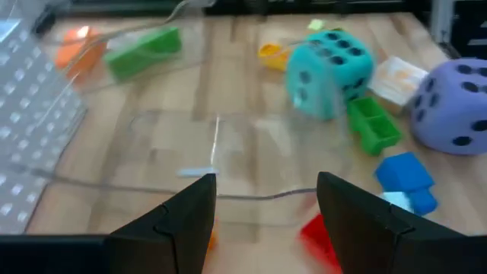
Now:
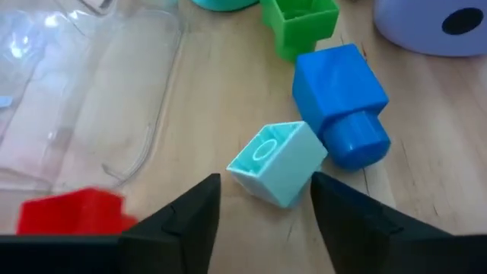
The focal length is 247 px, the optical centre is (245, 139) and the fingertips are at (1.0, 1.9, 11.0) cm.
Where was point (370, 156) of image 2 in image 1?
[428, 209]
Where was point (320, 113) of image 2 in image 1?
[402, 188]
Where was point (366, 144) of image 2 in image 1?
[426, 204]
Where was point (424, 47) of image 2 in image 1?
[442, 149]
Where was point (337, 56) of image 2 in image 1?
[405, 159]
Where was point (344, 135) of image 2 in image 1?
[415, 199]
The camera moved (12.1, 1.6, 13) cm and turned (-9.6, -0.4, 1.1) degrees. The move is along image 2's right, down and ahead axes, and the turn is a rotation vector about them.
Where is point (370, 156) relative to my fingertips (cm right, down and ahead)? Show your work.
In image 1: (428, 209)
Lens distortion: small
With the camera's turn undone = (428, 209) rotated by (9.6, 0.4, -1.1) degrees = (426, 163)
Shift in x = 426 - 370 = 56 px
Pixels from centre = 426 - 245 = 181 px
Depth = (focal length · move right - pixels from centre · move ahead) / shift = (247 · 12.1 - 181 · 13) / 56 = (2988.7 - 2353) / 56 = 635.7 / 56 = 11.4 cm
Right of the camera = (x - centre x) · depth / focal length = (370 - 245) · 11.4 / 247 = 5.8 cm
Down from the camera = (y - centre y) · depth / focal length = (156 - 139) · 11.4 / 247 = 0.8 cm
From the fingertips = (right, down, depth) - fingertips = (5.8, 0.8, 11.4) - (1.0, 1.9, 11.0) = (4.8, -1.1, 0.4) cm
Is that point where the fingertips would close? maybe
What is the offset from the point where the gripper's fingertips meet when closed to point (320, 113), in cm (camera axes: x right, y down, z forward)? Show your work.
In image 1: (402, 188)
Lens distortion: small
With the camera's turn undone = (402, 188) rotated by (9.6, 0.4, -1.1) degrees = (402, 143)
Shift in x = 402 - 320 = 82 px
Pixels from centre = 402 - 245 = 157 px
Depth = (focal length · move right - pixels from centre · move ahead) / shift = (247 · 12.1 - 157 · 13) / 82 = (2988.7 - 2041) / 82 = 947.7 / 82 = 11.6 cm
Right of the camera = (x - centre x) · depth / focal length = (320 - 245) · 11.6 / 247 = 3.5 cm
Down from the camera = (y - centre y) · depth / focal length = (113 - 139) · 11.6 / 247 = -1.2 cm
From the fingertips = (right, down, depth) - fingertips = (3.5, -1.2, 11.6) - (1.0, 1.9, 11.0) = (2.5, -3.1, 0.6) cm
Is that point where the fingertips would close? no
